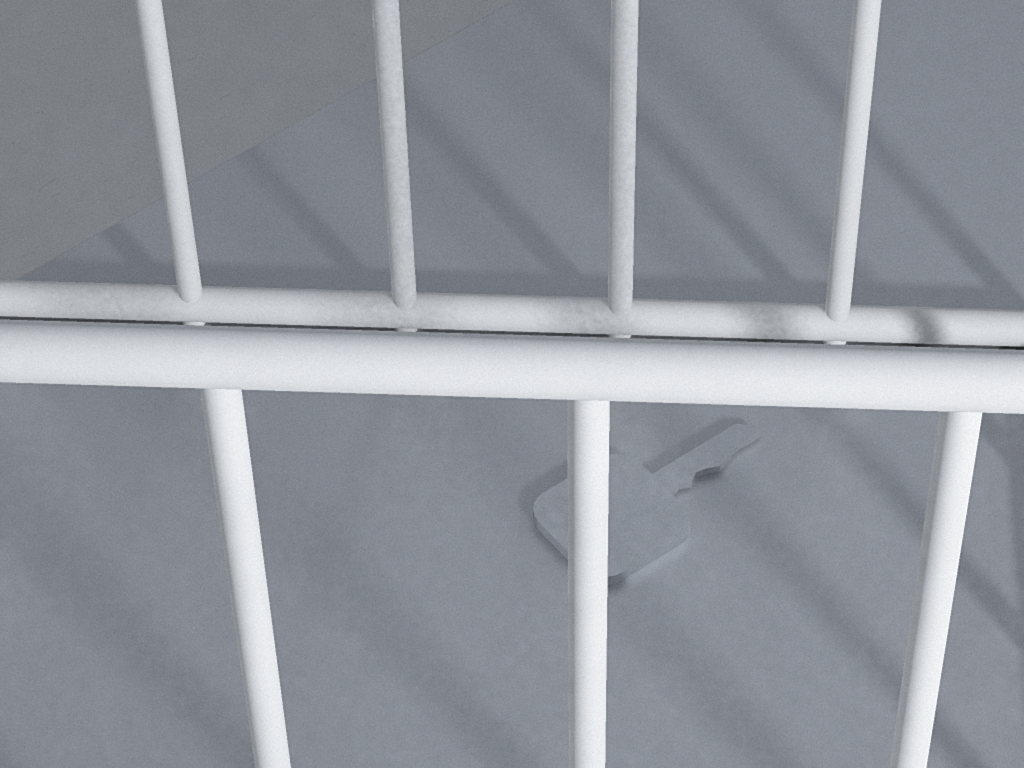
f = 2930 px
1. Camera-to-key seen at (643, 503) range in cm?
61.3 centimetres.
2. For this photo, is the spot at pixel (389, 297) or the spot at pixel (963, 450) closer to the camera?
The spot at pixel (963, 450).
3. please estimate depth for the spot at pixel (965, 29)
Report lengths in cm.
71.3 centimetres.
